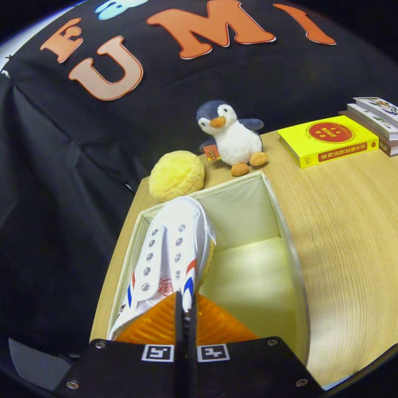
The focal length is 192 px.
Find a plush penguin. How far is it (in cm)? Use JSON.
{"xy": [232, 138], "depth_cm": 44.0}
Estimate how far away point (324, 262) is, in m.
0.24
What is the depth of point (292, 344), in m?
0.17
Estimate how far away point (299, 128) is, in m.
0.45
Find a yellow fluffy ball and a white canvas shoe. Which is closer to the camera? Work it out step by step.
Yellow fluffy ball: pixel (177, 174), depth ≈ 46.9 cm
White canvas shoe: pixel (167, 256), depth ≈ 16.4 cm
Comparison: 16.4 < 46.9
Closer to the camera: white canvas shoe
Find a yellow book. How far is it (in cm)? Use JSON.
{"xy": [327, 139], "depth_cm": 35.4}
